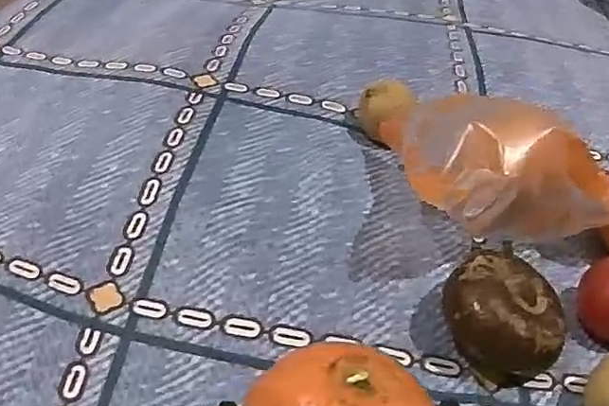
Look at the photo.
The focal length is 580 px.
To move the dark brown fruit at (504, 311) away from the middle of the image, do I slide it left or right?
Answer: right
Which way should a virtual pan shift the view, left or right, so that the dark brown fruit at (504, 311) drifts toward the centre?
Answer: right
